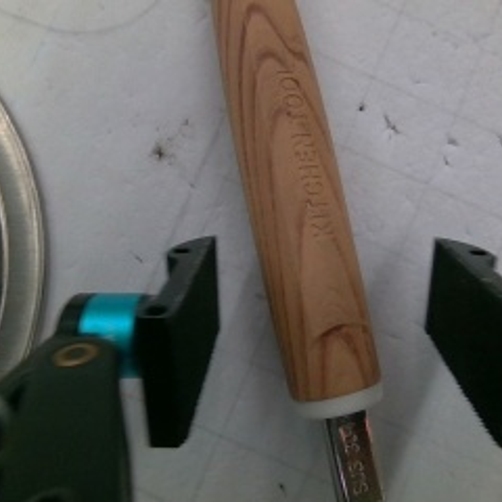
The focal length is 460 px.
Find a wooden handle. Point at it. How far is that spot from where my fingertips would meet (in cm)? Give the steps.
Where the fingertips would meet: at (319, 280), depth ≈ 11.4 cm
Wooden handle: at (272, 93), depth ≈ 9.7 cm
Ahead = object depth − fingertip depth = 9.7 − 11.4 = -1.7 cm
Right of the fingertips ≈ -1.1 cm
Down from the fingertips ≈ -4.1 cm
Distance = √(ahead² + right² + down²) = √((-1.7)² + (-1.1)² + (-4.1)²) = 4.6 cm
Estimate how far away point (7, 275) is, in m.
0.110
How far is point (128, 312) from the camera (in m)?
0.074
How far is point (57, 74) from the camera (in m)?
0.115
